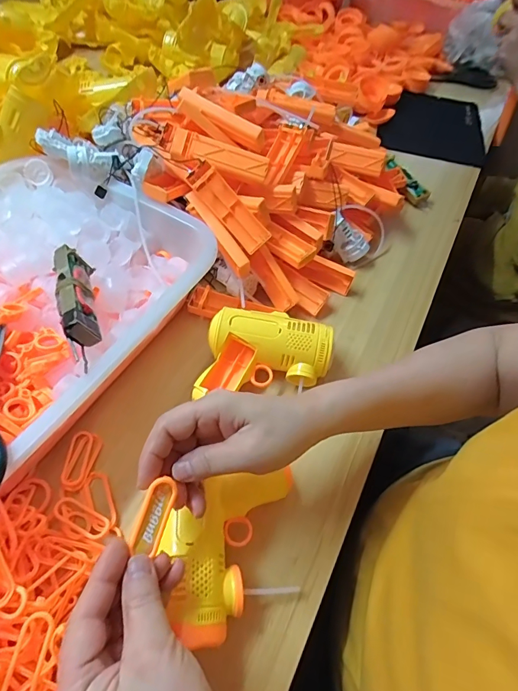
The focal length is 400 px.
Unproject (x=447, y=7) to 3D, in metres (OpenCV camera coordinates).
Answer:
(0.443, -0.794, 0.942)

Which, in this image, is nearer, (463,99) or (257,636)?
(257,636)

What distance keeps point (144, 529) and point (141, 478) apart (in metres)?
0.031

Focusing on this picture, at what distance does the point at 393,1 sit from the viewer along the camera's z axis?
96.9 cm

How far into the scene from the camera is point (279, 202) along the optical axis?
1.565ft

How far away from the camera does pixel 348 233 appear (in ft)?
1.733

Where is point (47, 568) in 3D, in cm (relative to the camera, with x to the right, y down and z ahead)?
(-16.7, 17.6, 31.5)

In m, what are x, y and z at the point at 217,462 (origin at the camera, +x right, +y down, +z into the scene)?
(-0.027, 0.077, 0.264)

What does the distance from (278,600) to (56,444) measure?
0.812 feet

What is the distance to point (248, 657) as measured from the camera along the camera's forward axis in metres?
0.305

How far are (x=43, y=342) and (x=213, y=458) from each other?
0.213 metres

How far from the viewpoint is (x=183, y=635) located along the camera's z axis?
0.265 metres

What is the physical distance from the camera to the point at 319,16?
3.321ft

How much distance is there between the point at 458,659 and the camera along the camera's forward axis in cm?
21.9

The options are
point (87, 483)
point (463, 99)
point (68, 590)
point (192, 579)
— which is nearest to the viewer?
point (192, 579)

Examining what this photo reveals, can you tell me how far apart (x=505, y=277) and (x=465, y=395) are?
56.4 centimetres

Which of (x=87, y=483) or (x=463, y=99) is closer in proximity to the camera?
(x=87, y=483)

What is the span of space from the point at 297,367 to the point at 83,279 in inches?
8.73

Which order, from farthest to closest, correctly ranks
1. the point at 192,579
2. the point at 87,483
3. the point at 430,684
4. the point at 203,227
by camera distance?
the point at 203,227 → the point at 87,483 → the point at 192,579 → the point at 430,684

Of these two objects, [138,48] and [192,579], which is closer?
[192,579]

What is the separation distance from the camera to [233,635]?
1.022 feet

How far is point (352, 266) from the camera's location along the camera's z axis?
0.551 metres
